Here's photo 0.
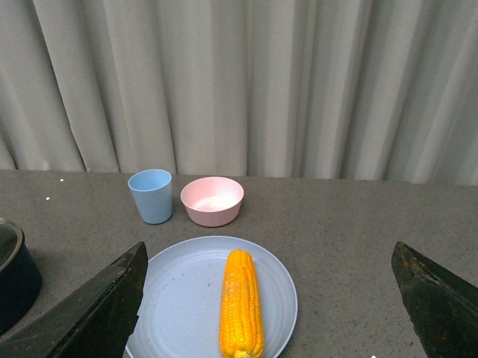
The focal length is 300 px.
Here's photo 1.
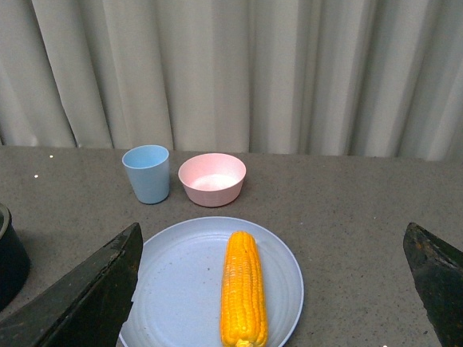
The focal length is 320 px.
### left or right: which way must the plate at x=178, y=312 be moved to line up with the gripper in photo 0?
Right.

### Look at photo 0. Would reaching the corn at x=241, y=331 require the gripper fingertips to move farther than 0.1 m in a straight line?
Yep.

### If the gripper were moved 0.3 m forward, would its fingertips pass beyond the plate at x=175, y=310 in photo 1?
Yep.

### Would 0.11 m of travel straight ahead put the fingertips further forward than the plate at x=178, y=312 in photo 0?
Nope.

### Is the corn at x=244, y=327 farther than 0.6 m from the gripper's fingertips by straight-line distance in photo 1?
Nope.

